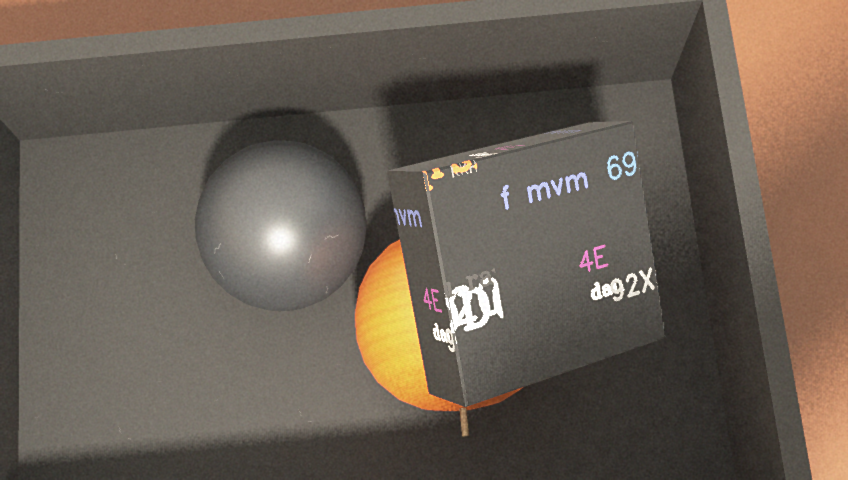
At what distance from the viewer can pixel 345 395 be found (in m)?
0.500

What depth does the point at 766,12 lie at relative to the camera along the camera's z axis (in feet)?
1.797

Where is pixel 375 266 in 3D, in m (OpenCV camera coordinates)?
(-0.018, 0.010, 0.459)

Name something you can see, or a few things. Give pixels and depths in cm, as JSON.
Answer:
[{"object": "box", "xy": [527, 259], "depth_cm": 40.8}]

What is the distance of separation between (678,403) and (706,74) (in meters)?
0.131

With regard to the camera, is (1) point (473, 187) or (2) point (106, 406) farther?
(2) point (106, 406)

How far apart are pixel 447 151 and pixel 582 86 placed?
0.214 feet

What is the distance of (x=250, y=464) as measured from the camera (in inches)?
19.41

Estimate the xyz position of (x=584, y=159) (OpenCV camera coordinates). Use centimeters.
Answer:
(5.4, -2.7, 41.6)

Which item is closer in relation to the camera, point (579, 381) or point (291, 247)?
point (291, 247)

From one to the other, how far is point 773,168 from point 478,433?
0.169 m

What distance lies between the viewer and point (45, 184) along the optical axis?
0.530 meters

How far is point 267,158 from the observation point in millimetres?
465

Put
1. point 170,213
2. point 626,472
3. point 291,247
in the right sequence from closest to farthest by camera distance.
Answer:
point 291,247, point 626,472, point 170,213

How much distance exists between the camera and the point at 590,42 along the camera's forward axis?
1.621 ft

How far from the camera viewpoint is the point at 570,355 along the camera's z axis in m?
0.418

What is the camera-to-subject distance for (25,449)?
497 mm

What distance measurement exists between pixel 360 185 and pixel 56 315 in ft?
0.449
